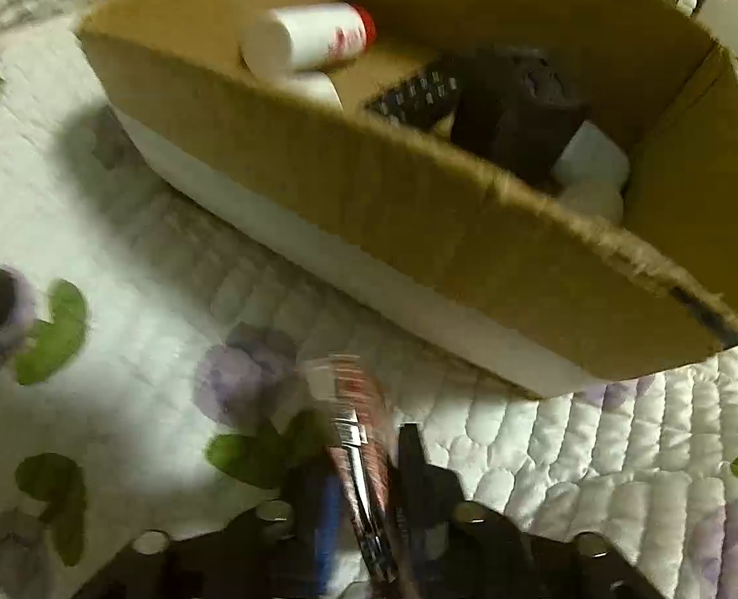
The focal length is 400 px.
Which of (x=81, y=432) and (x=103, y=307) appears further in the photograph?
(x=103, y=307)

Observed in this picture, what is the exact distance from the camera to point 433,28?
21.7 centimetres

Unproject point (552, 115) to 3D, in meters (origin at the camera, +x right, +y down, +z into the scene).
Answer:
(0.075, -0.078, 0.143)

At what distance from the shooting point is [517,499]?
13.8 cm

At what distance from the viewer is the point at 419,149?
7.2cm

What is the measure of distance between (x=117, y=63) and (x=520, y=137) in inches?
6.23

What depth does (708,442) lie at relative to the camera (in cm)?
10.9

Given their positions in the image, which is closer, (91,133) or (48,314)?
(48,314)

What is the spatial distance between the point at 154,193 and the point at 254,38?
93 millimetres

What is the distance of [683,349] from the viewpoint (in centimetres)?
7.3

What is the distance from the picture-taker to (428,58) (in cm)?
22.5

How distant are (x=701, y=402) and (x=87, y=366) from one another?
0.872 ft

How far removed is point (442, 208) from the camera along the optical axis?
83mm

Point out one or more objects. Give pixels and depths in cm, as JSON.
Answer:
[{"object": "black block", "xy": [521, 111], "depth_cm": 14.2}, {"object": "flat red patterned case", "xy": [361, 451], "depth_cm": 9.9}, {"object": "cardboard box", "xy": [436, 215], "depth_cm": 8.6}, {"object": "white bottle", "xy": [304, 37], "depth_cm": 16.6}, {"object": "black remote", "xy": [412, 98], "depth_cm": 18.6}]

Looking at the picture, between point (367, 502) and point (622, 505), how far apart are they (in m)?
0.093

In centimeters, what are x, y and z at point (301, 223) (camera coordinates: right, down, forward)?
(-2.1, -2.4, 12.5)

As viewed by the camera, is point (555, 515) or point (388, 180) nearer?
point (388, 180)

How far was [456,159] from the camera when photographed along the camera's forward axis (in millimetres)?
70
